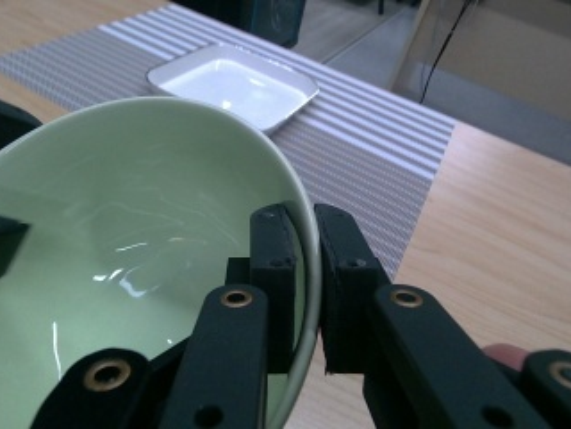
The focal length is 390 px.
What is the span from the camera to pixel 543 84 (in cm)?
139.6

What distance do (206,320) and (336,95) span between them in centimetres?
45.2

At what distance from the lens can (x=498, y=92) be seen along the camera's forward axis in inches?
57.54

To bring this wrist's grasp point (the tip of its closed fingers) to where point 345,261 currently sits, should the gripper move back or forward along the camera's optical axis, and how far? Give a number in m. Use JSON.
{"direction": "back", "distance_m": 0.038}

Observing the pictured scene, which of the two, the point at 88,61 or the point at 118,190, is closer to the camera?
the point at 118,190

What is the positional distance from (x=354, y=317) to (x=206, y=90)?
0.394 m

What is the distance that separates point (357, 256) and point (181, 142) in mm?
73

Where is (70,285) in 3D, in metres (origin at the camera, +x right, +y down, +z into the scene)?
(-0.078, 0.026, 0.137)

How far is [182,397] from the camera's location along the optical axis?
0.048 m

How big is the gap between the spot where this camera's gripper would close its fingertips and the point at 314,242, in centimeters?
2.5

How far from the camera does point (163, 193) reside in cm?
13.5

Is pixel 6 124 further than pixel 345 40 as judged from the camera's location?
No

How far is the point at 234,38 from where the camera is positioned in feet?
1.771

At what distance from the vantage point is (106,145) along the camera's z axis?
0.124 m

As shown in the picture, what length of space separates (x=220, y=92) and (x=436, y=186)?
24.6cm

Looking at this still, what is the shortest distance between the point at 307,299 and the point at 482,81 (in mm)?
1636

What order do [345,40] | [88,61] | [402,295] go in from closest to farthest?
1. [402,295]
2. [88,61]
3. [345,40]

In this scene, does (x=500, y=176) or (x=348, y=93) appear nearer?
(x=500, y=176)

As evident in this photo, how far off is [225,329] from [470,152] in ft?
1.470

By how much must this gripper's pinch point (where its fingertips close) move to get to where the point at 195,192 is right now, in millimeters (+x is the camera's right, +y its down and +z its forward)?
(-34, -14, 19)

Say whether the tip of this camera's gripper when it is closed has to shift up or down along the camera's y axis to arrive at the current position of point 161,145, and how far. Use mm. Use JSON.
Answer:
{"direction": "up", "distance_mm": 29}

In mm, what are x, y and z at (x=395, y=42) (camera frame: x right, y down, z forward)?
(702, -1107, 2518)

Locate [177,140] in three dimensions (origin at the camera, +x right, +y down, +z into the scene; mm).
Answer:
(-35, -24, 122)

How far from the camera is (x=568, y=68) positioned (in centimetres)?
134.2

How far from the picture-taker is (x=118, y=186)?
13.2 centimetres

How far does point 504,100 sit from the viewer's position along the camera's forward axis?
2273 mm

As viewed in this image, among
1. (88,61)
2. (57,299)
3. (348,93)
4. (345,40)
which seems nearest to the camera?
(57,299)
